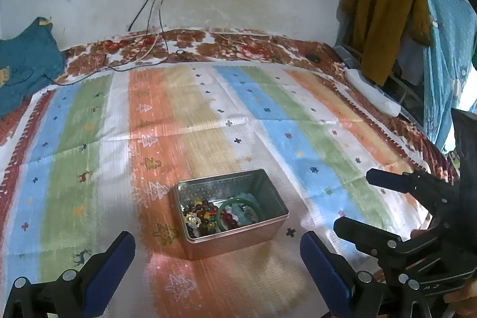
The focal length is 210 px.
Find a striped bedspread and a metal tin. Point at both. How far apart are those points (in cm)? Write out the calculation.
Striped bedspread: pixel (90, 165), depth ≈ 34.7 cm
Metal tin: pixel (220, 187), depth ≈ 31.6 cm
Gap in the image plane ≈ 25.6 cm
Depth gap = 34.7 − 31.6 = 3.1 cm
Straight-line distance = √(gap in the image plane² + depth gap²) = √(25.6² + 3.1²) = 25.8 cm
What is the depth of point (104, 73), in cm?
60.3
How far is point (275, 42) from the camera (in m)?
0.940
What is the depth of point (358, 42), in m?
0.851
